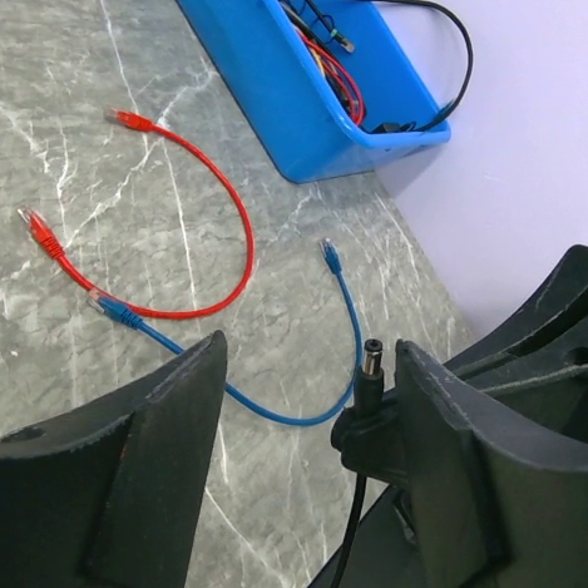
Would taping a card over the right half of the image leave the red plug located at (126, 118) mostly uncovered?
yes
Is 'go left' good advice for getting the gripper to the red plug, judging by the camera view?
yes
